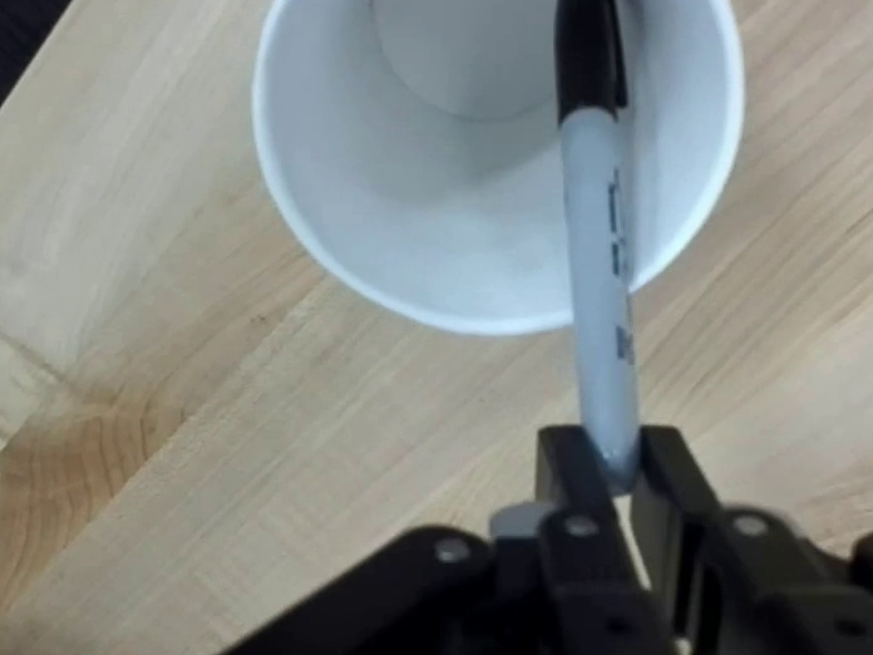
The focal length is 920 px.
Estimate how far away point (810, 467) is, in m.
0.311
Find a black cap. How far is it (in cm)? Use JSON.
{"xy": [591, 54], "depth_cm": 17.9}
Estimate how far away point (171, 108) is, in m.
0.288
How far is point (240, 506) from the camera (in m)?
0.349
